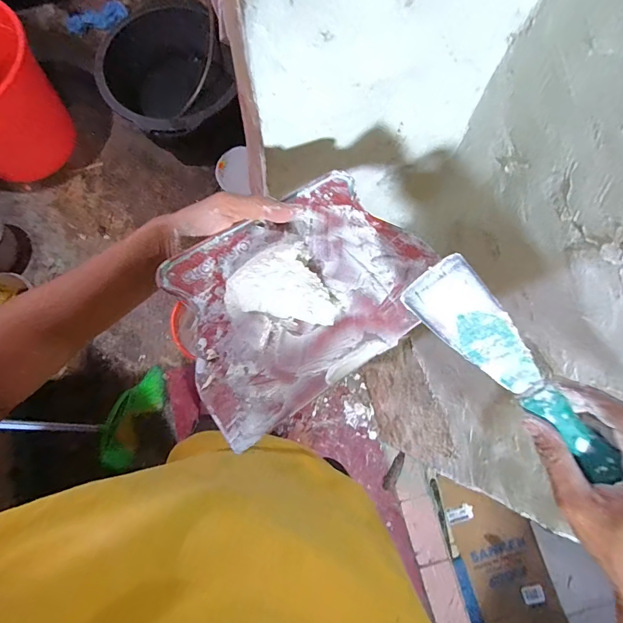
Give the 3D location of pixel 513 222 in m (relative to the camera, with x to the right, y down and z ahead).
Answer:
(0.204, -0.091, 0.414)

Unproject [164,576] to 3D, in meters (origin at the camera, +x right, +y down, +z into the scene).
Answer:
(-0.079, 0.141, 0.214)

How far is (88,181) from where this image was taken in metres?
1.562

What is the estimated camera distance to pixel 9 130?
1.285 metres

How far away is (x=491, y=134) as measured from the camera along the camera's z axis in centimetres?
40.7

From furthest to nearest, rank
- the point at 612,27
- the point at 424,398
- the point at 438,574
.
the point at 438,574, the point at 424,398, the point at 612,27

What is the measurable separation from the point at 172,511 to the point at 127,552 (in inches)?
1.45

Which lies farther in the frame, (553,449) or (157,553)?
(553,449)

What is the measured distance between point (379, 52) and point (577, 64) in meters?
0.139

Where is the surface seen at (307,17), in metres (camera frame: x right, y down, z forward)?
(-0.003, -0.187, 0.249)

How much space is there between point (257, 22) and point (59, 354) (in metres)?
0.293

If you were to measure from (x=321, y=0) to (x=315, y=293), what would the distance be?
0.185 metres

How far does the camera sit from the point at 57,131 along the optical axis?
1.399 meters

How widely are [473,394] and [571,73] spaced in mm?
431

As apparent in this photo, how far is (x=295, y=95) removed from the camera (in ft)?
1.017

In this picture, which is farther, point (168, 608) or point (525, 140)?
point (525, 140)

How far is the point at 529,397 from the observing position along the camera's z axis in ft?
0.914

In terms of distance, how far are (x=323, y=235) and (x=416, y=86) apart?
0.170 meters

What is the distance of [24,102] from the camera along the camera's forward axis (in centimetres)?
125.3

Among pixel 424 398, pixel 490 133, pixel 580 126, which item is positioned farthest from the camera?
pixel 424 398

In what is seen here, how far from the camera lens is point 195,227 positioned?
306mm

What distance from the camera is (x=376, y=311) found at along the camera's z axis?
306 mm

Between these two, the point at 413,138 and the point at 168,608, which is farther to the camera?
the point at 413,138
